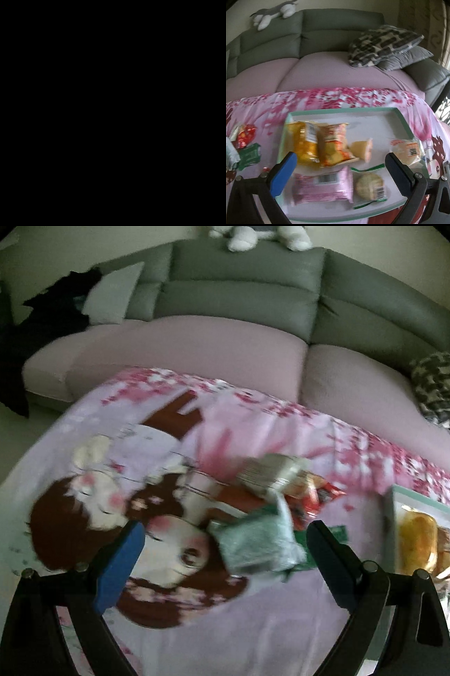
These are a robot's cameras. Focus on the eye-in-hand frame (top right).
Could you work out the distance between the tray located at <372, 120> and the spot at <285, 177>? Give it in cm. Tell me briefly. ~24.3 cm
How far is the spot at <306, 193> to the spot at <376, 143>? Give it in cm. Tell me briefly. 17.8 cm or so.
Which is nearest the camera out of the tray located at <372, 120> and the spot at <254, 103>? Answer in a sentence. It looks like the tray located at <372, 120> is nearer.
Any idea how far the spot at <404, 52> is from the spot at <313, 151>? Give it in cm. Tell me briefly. Somewhere around 64.9 cm.
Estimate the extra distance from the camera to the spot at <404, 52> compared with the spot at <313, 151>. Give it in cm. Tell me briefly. Estimated 27.7 cm.
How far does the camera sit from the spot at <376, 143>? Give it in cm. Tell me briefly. Somewhere near 22.1 cm.
